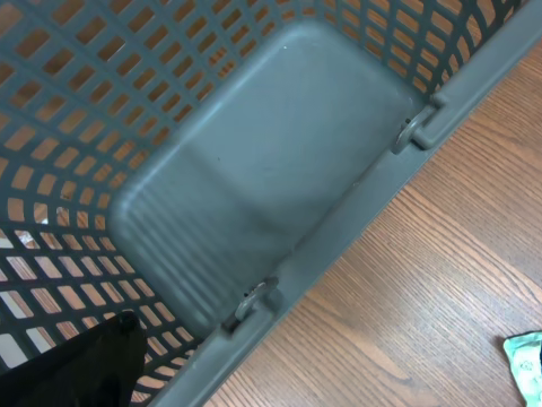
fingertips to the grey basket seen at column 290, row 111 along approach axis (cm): 37.8
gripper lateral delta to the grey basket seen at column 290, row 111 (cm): 4.4 left
